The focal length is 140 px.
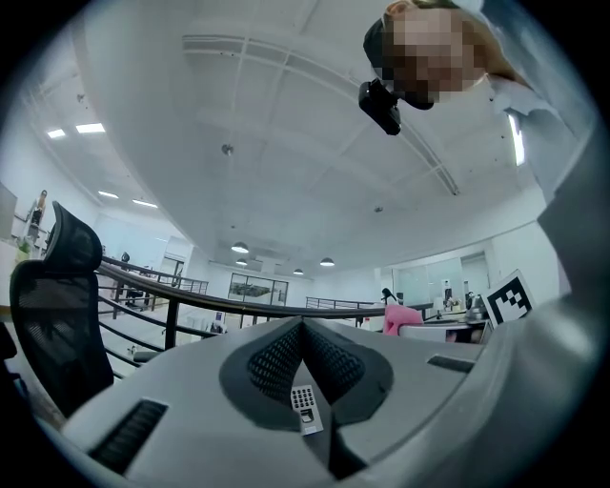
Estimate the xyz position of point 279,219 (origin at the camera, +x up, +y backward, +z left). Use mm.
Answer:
(817, -4778, 872)

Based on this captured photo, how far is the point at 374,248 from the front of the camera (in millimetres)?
4665

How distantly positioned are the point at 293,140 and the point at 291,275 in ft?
19.403

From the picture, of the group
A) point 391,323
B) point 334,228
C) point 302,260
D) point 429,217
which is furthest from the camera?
point 302,260

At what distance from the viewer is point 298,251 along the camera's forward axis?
278.99 inches

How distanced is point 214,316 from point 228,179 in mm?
6785

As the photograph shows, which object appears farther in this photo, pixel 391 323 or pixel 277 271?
pixel 277 271

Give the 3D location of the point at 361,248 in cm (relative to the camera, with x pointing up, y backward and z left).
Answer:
(-16.5, -508.4, -206.2)

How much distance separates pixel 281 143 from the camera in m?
2.345

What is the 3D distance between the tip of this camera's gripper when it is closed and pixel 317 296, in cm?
715.3

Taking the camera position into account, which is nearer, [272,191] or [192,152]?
[192,152]

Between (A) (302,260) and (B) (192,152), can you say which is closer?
(B) (192,152)

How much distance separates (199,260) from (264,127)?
17.326ft

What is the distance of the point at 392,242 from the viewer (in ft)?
13.618

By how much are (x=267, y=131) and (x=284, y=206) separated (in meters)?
2.223

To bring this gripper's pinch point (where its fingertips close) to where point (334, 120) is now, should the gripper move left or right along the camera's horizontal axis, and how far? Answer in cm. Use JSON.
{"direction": "right", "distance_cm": 44.9}

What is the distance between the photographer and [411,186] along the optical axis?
2839 mm

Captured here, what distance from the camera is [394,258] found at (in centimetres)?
400.6

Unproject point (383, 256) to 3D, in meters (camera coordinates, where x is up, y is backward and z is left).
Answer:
(-0.424, -4.322, -2.527)

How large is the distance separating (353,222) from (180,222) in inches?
190.89

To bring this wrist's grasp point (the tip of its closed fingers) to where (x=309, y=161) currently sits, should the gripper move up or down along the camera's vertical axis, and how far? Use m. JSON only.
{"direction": "up", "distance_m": 1.731}

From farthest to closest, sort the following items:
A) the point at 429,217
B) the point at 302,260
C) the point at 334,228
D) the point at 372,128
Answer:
the point at 302,260 > the point at 334,228 > the point at 429,217 > the point at 372,128

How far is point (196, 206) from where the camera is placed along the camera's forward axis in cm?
317.9

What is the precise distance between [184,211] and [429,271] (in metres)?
7.894

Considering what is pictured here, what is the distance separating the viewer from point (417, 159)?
7.090ft

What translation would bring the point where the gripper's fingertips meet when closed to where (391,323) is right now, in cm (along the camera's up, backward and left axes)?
(-8.9, -10.5, -14.4)

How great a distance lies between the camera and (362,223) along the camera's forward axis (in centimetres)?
457.3
